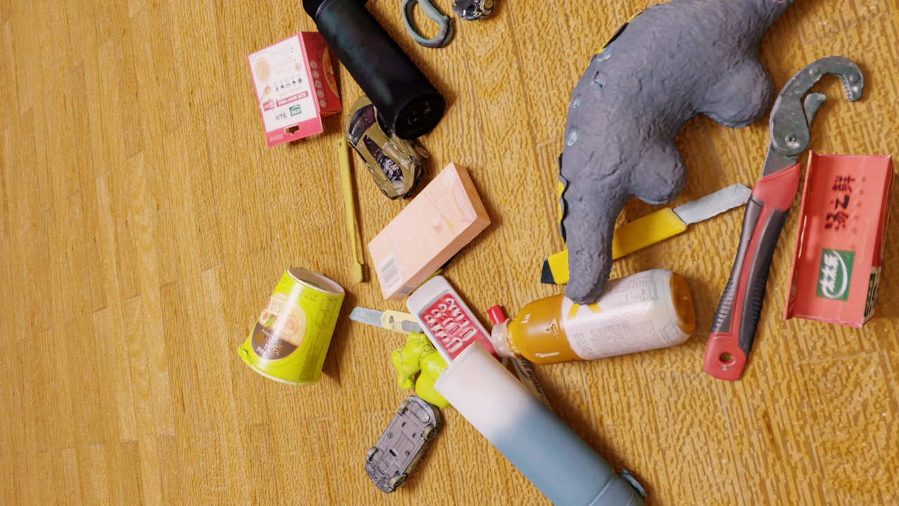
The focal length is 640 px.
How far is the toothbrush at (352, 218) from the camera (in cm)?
81.9
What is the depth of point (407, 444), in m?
0.733
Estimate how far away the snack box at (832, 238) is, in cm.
45.0
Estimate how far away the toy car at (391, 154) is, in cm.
77.5
